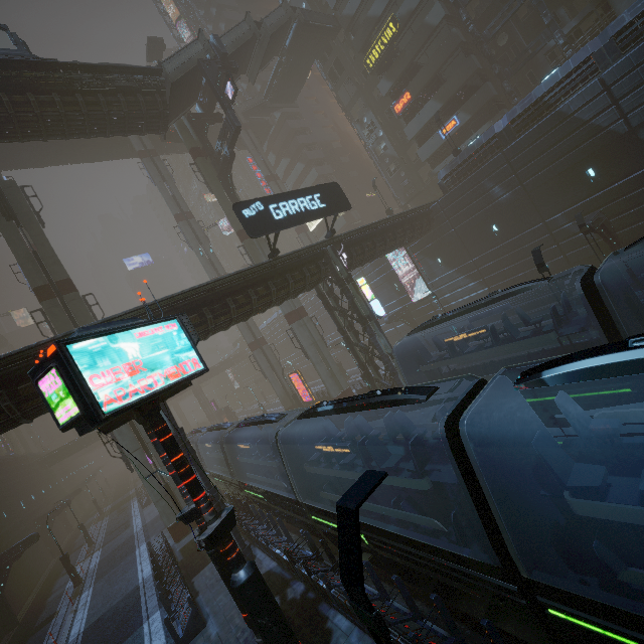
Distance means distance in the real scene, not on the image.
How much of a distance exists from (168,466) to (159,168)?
41.9 meters

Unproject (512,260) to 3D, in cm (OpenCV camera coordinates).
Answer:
(1539, -499, 2598)

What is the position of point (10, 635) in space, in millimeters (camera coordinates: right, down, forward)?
(-21067, 21203, 21781)

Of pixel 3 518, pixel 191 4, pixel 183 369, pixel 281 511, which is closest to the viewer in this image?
pixel 183 369

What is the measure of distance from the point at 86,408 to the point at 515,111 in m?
29.6

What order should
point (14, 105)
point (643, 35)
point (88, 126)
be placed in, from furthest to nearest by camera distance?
point (88, 126) → point (14, 105) → point (643, 35)

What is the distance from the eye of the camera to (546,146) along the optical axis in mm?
21641

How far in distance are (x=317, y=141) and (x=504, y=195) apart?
39.6 meters

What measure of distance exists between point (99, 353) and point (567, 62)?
29.3 m

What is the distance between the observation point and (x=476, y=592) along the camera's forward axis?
6594mm

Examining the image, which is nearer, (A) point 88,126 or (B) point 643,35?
(B) point 643,35

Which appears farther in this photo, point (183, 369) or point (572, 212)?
point (572, 212)

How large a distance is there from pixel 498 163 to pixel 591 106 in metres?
5.64

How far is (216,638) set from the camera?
1102cm

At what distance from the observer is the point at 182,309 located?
1541 cm

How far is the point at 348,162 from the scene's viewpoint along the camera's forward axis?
5725 centimetres

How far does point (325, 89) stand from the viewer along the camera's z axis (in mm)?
61375

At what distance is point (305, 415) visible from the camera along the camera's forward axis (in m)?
11.4

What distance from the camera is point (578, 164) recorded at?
21062 mm

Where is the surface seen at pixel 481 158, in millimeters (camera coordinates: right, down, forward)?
(12414, -12727, 25062)

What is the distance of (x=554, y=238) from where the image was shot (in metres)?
23.7

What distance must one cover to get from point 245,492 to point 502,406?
17409mm

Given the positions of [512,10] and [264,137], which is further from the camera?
[264,137]
